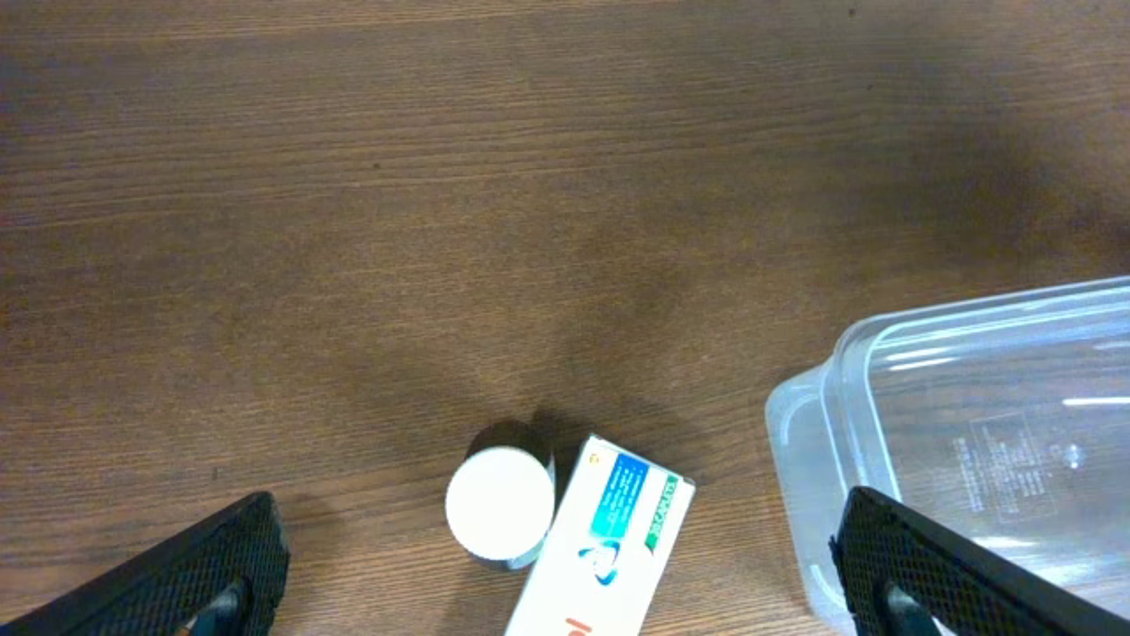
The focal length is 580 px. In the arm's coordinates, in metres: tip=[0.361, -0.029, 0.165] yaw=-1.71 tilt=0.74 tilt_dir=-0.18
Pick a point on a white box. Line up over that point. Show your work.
White box: pixel (610, 539)
Where the gripper would land: (553, 508)
Offset right in the image ≈ 0.025 m
Offset up in the image ≈ -0.014 m
Image right, in the arm's axes = (cos(yaw), sin(yaw)) = (cos(-1.71), sin(-1.71)) = (-0.139, -0.990)
Image up, in the arm's axes = (-sin(yaw), cos(yaw)) = (0.990, -0.139)
Move = offset right × image right + offset up × image up = 0.025 × (-0.139, -0.990) + (-0.014) × (0.990, -0.139) = (-0.017, -0.023) m
New position = tip + move = (0.361, -0.029) + (-0.017, -0.023) = (0.344, -0.052) m
Length of the move = √((-0.017)² + (-0.023)²) = 0.029 m
Lined up to begin with (within 0.02 m)? 0.029 ≥ 0.02, so no
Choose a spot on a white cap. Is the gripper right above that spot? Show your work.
White cap: pixel (500, 488)
Where the gripper would land: (553, 508)
Offset right in the image ≈ -0.014 m
Offset up in the image ≈ 0.006 m
Image right, in the arm's axes = (cos(yaw), sin(yaw)) = (cos(-1.71), sin(-1.71)) = (-0.139, -0.990)
Image up, in the arm's axes = (-sin(yaw), cos(yaw)) = (0.990, -0.139)
Move = offset right × image right + offset up × image up = -0.014 × (-0.139, -0.990) + 0.006 × (0.990, -0.139) = (0.008, 0.013) m
New position = tip + move = (0.361, -0.029) + (0.008, 0.013) = (0.369, -0.016) m
Length of the move = √(0.008² + 0.013²) = 0.015 m
Lined up (within 0.02 m)? 0.015 < 0.02, so yes
